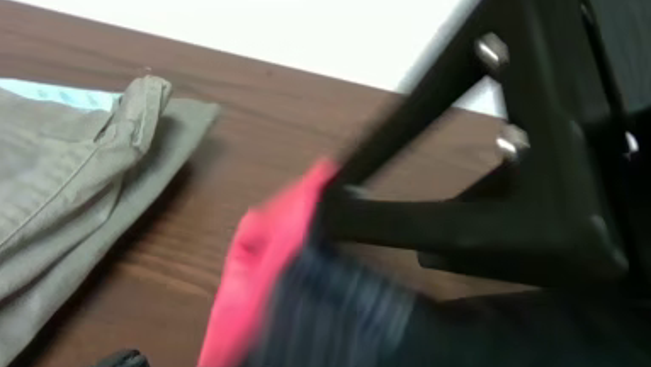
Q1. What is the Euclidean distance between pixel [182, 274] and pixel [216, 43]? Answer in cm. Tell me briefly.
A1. About 36.0 centimetres.

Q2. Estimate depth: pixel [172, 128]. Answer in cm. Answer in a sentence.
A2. I'd estimate 38.4 centimetres.

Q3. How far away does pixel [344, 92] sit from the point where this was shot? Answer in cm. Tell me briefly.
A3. Looks like 59.3 centimetres.

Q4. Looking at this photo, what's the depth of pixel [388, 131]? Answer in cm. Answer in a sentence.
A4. The depth is 13.6 centimetres.

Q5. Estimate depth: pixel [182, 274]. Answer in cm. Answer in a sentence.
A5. I'd estimate 34.4 centimetres.

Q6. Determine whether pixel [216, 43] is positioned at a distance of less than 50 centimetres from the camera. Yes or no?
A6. No.

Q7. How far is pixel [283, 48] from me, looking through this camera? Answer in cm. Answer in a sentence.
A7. That's 61.9 centimetres.

